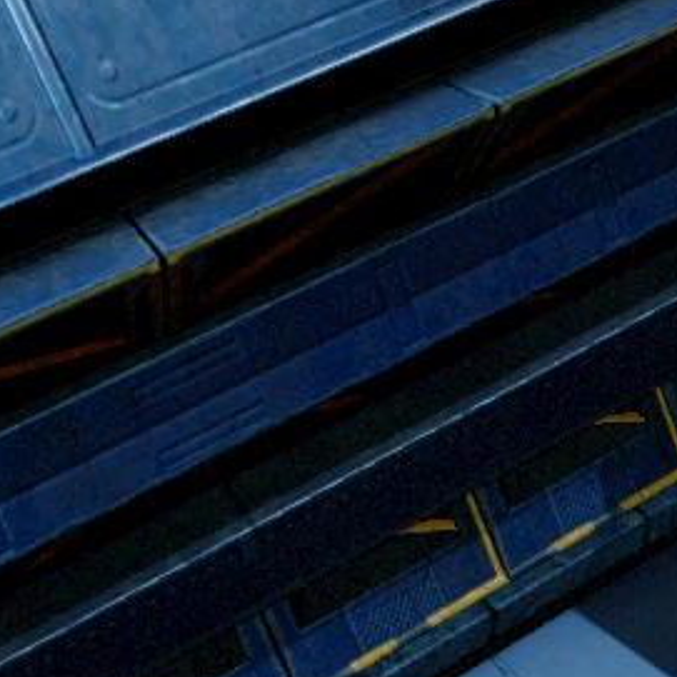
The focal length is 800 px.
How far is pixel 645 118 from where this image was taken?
1.43 meters

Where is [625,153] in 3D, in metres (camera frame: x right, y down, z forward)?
(0.45, -0.31, 1.42)

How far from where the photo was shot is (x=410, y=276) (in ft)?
4.20

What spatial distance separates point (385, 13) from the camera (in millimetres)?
1076

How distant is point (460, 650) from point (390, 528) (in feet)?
1.66

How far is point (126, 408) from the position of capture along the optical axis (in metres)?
1.11

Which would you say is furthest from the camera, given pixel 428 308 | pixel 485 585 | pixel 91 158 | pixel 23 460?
pixel 485 585

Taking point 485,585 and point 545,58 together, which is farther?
point 485,585

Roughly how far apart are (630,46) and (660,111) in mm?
293

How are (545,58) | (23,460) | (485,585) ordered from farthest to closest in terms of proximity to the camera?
(485,585) > (545,58) > (23,460)

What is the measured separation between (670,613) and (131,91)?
170 centimetres

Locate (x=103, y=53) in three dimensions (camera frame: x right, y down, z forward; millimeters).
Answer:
(-294, -357, 937)

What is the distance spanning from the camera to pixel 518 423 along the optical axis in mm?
1568

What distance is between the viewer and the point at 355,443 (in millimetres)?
1438

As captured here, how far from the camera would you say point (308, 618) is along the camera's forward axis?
1.65 metres

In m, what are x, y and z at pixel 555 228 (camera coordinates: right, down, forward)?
(0.34, -0.18, 1.38)

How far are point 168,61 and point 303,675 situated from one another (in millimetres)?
1222

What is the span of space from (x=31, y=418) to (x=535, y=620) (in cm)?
136

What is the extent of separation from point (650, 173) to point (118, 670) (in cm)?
121

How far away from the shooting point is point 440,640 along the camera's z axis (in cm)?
182

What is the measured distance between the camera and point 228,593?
1.38m

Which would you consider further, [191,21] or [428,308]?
[428,308]

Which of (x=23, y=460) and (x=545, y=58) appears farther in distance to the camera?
(x=545, y=58)
